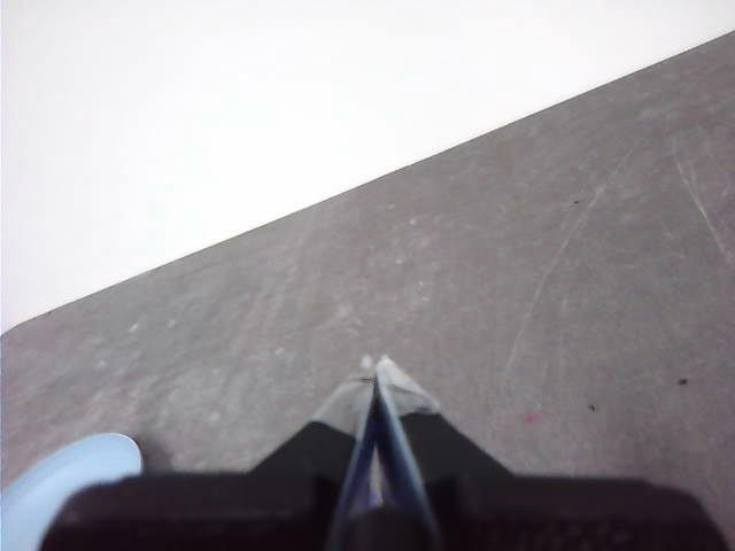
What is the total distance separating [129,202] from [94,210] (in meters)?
0.06

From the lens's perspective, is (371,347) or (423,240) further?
(423,240)

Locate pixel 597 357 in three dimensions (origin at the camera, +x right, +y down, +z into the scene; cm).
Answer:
(14.3, 5.4, 33.7)

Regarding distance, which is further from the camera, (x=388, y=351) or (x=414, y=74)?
(x=414, y=74)

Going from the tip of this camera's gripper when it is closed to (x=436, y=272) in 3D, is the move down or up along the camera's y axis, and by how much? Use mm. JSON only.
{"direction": "up", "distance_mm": 27}

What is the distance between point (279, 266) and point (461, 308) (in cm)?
31.2

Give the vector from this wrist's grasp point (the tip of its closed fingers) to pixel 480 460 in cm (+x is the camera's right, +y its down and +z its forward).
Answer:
(1.7, 0.4, -5.0)

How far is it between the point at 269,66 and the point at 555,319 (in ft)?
1.80

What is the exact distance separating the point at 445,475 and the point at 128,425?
1.735 ft

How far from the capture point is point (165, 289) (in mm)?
791

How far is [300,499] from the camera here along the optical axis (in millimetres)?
54

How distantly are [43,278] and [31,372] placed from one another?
0.26 m

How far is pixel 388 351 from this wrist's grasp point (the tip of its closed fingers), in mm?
304

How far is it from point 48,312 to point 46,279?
0.07 m

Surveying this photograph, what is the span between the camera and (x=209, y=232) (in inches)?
34.14

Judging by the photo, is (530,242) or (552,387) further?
(530,242)

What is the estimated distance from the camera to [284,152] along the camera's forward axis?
0.79 metres

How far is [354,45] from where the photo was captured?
0.70m

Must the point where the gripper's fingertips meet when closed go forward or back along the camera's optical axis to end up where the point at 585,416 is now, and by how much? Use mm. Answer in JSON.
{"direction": "forward", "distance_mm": 174}

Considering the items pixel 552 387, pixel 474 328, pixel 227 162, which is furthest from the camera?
pixel 227 162

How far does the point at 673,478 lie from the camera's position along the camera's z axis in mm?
259

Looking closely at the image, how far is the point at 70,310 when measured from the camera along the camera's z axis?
91.1cm

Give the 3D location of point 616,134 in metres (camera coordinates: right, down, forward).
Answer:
(0.264, -0.154, 0.573)

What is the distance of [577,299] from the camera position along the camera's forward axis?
1.277 ft

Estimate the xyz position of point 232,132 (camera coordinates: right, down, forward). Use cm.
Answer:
(-21.5, -21.2, 77.6)

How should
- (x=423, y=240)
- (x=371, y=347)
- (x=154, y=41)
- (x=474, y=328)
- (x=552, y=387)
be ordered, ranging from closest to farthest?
(x=552, y=387)
(x=474, y=328)
(x=371, y=347)
(x=423, y=240)
(x=154, y=41)

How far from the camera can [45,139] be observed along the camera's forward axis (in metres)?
0.80
